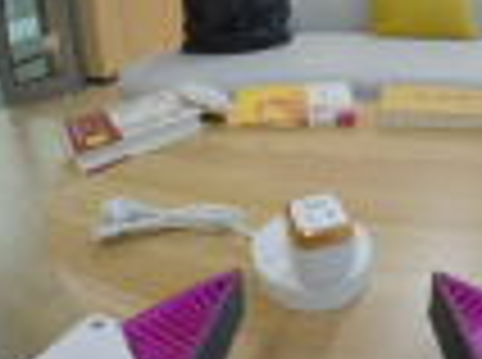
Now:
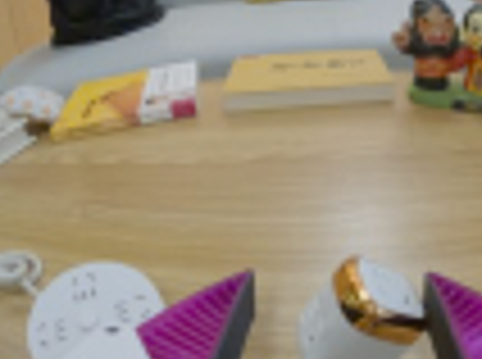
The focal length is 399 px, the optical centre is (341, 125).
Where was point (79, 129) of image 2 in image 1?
[252, 123]
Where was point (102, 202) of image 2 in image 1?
[288, 177]
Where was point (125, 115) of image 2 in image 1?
[295, 118]
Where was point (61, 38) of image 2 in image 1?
[192, 46]
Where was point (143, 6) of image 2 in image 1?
[275, 28]
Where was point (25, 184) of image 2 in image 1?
[204, 159]
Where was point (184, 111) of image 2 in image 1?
[346, 120]
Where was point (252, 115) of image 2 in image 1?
[400, 130]
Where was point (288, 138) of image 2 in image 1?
[431, 149]
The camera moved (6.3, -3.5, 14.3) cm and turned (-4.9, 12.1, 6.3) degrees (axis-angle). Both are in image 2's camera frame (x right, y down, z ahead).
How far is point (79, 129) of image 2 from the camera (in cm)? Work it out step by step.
In image 1: (252, 123)
Lens distortion: too large to triangulate
Estimated depth ≈ 41.2 cm
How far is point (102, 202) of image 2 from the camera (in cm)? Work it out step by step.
In image 1: (288, 177)
Lens distortion: too large to triangulate
Estimated depth ≈ 31.6 cm
